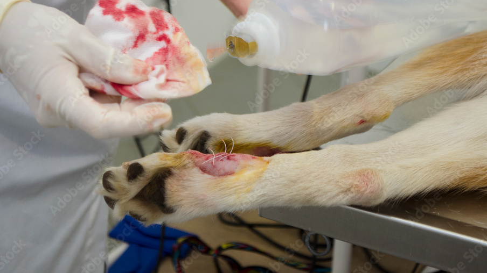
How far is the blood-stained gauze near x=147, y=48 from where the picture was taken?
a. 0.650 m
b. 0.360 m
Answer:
b.
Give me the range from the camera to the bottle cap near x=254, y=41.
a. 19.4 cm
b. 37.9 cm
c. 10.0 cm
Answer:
b.
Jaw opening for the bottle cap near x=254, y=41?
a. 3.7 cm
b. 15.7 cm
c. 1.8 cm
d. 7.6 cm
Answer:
a.
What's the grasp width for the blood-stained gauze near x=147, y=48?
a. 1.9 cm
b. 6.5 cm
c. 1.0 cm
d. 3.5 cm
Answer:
b.
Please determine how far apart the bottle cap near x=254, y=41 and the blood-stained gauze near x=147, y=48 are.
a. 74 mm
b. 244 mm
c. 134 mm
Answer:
a.
